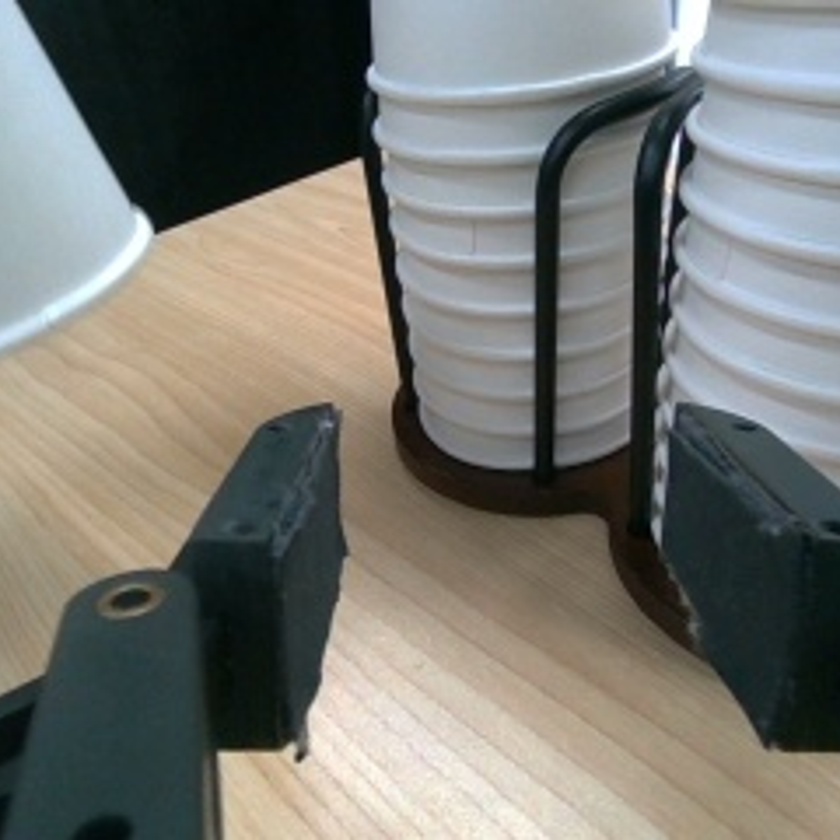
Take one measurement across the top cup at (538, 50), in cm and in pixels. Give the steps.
Actual size ≈ 7.7 cm
Opposite edges: (376, 50), (673, 50)
Size in the image = 673 - 376 = 297 px
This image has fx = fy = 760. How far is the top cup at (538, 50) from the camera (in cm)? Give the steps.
Depth = focal length × actual size / size in the image = 760 × 7.7 / 297 = 19.7 cm
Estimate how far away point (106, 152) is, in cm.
112.8
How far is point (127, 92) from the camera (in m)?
1.115
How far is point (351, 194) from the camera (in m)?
0.526
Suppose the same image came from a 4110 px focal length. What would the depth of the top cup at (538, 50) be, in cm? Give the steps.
Depth = focal length × actual size / size in the image = 4110 × 7.7 / 297 = 106.6 cm
